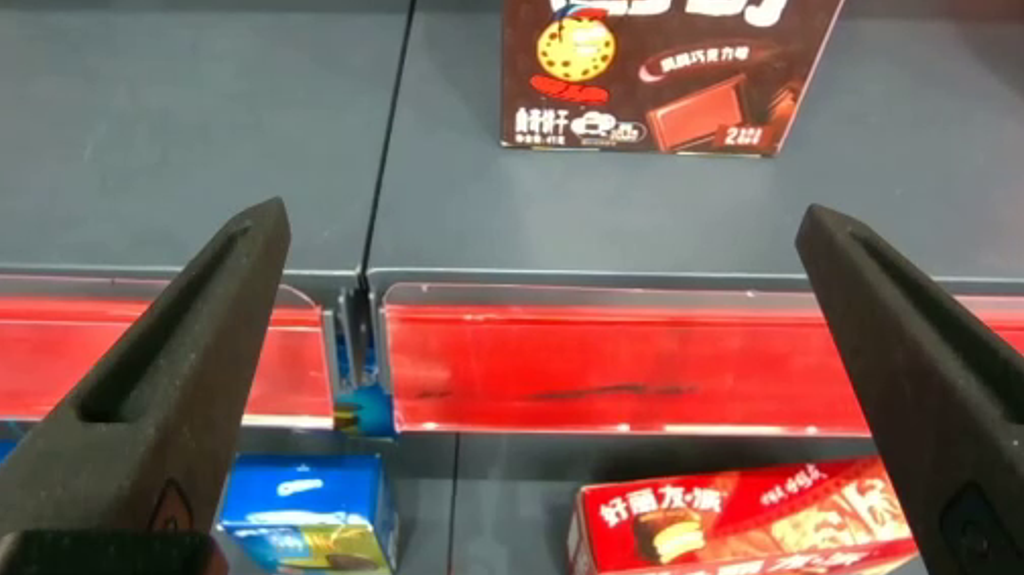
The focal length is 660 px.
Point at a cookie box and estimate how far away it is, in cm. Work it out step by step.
Position in the image: (677, 11)
Endpoints: (500, 17), (836, 17)
Size in the image = 836 - 500 = 336 px
Actual size: about 10.8 cm
Depth = focal length * actual size / size in the image = 660 * 10.8 / 336 = 21.2 cm
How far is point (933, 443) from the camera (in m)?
0.08
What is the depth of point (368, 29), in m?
0.28
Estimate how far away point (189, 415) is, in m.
0.08
